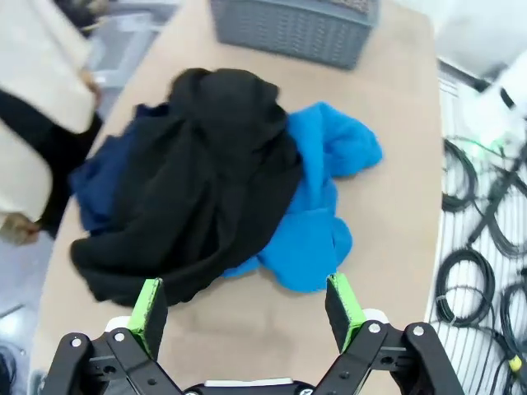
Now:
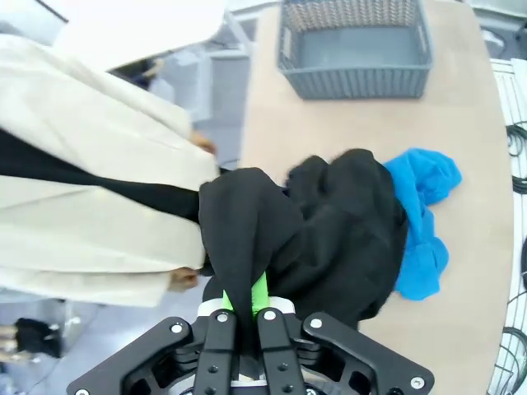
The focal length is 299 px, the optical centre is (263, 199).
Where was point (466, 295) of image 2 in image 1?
[368, 302]
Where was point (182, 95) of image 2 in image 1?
[110, 58]
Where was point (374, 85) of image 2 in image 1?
[301, 36]
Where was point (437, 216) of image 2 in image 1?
[343, 195]
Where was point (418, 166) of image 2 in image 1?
[331, 122]
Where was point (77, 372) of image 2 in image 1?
out of view
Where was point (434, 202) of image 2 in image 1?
[342, 176]
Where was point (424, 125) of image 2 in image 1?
[347, 96]
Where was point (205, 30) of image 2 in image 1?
out of view
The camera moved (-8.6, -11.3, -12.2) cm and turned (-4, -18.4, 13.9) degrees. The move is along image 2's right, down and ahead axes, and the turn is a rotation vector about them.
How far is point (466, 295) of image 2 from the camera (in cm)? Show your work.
Match in image 1: (368, 302)
Lens distortion: too large to triangulate
Depth ~ 45.6 cm
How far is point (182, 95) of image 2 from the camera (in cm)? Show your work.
Match in image 1: (110, 58)
Lens distortion: too large to triangulate
Depth ~ 193.7 cm
